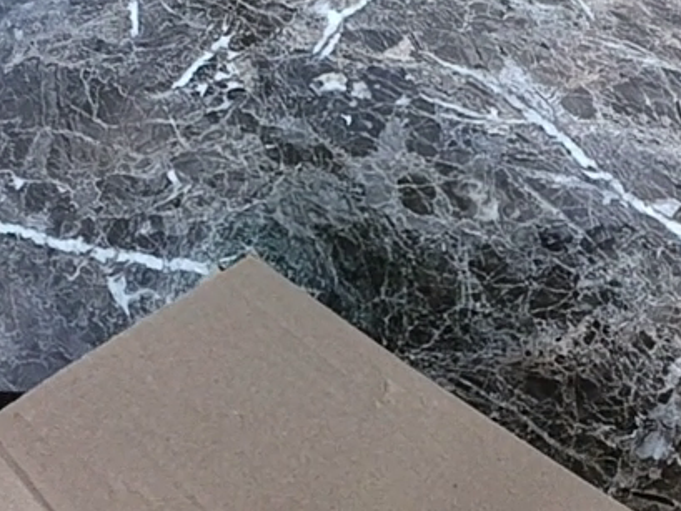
the spot at pixel (210, 0) z distance from camera ... 286 mm
the spot at pixel (75, 9) depth from viewpoint ... 308 mm
the spot at pixel (20, 20) vs the spot at pixel (560, 303) farther ... the spot at pixel (20, 20)
